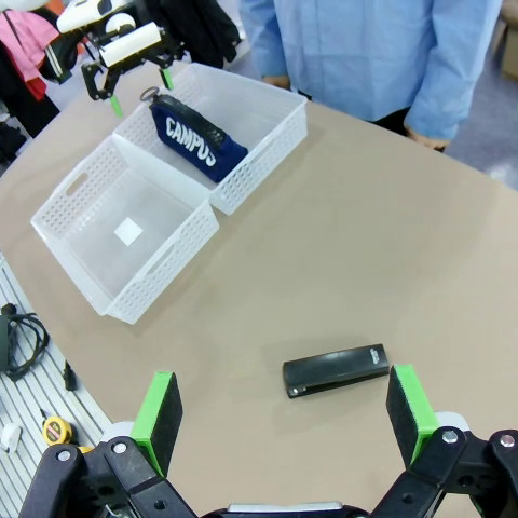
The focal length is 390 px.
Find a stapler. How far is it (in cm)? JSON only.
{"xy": [338, 370], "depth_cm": 40.1}
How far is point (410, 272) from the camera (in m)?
0.473
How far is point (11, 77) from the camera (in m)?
1.398
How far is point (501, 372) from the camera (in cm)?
39.1
